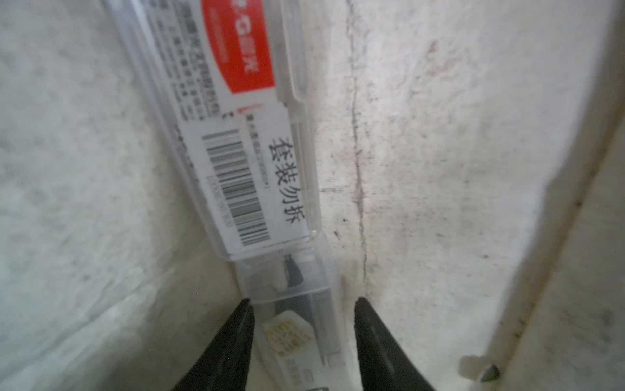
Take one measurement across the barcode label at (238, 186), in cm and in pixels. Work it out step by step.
Actual span ≈ 1.0 cm
Edge pixels: (222, 192), (253, 182)
Span in the image = sqrt((253 - 222)^2 + (192 - 182)^2) = 33 px
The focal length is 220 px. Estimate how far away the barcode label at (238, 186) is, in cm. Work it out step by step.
Distance from the camera = focal length * actual span / span in the image = 220 * 1.0 / 33 = 6.7 cm
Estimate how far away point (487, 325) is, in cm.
12.6
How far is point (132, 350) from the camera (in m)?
0.069
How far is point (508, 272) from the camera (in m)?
0.109
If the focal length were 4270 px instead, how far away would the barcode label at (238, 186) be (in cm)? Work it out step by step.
Distance from the camera = focal length * actual span / span in the image = 4270 * 1.0 / 33 = 129.4 cm
